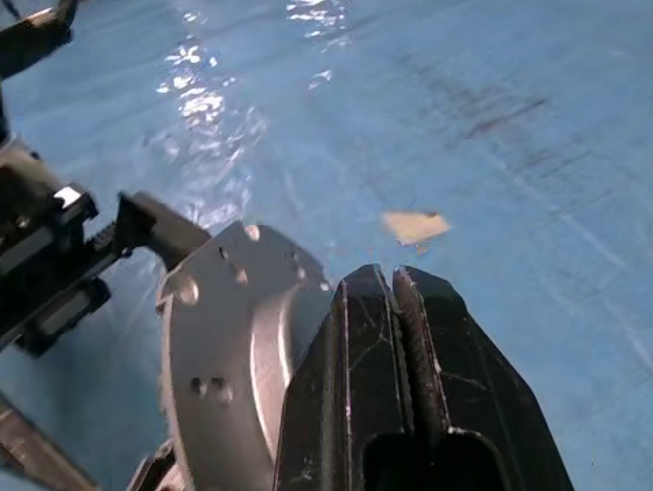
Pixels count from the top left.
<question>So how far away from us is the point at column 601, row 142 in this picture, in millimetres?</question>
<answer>258</answer>
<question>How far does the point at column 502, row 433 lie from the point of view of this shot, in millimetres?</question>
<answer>62</answer>
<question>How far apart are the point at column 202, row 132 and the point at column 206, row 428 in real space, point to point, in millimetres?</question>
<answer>280</answer>
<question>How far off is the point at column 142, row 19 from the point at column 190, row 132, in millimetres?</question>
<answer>250</answer>
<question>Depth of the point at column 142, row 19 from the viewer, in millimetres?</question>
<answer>525</answer>
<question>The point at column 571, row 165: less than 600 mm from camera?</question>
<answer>yes</answer>
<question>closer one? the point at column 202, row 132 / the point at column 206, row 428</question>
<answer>point at column 206, row 428</answer>
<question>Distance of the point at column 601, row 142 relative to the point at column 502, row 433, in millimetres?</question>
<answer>237</answer>
